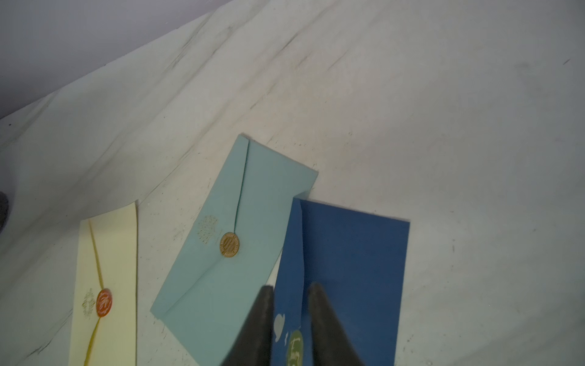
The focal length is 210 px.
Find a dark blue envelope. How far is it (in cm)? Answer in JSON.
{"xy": [344, 249], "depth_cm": 19.4}
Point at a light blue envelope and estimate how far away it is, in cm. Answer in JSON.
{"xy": [208, 292], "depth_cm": 22.7}
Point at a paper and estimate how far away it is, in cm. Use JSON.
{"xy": [104, 296], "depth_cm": 27.1}
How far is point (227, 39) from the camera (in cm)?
30.7
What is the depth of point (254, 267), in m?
0.217
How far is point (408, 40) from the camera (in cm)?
22.0
